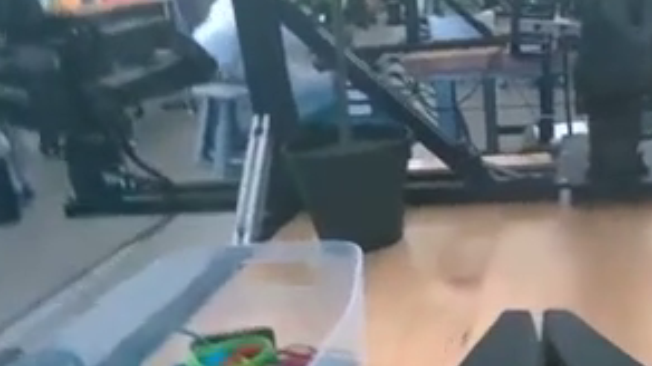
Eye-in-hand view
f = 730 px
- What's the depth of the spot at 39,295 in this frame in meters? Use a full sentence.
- In this image, the depth of the spot at 39,295 is roughly 2.925 m.
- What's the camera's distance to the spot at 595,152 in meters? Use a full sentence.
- From the viewpoint of this photo, the spot at 595,152 is 0.717 m away.
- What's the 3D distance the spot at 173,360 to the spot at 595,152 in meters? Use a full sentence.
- The 3D distance between the spot at 173,360 and the spot at 595,152 comes to 0.453 m.
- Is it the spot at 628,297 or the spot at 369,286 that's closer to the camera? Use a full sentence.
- Comparing the spot at 628,297 and the spot at 369,286, the smaller distance from the camera belongs to the spot at 628,297.
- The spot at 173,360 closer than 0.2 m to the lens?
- nope
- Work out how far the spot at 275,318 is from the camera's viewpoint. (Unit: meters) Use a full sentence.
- From the lens, the spot at 275,318 is about 0.563 m away.
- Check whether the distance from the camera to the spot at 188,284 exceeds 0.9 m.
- nope
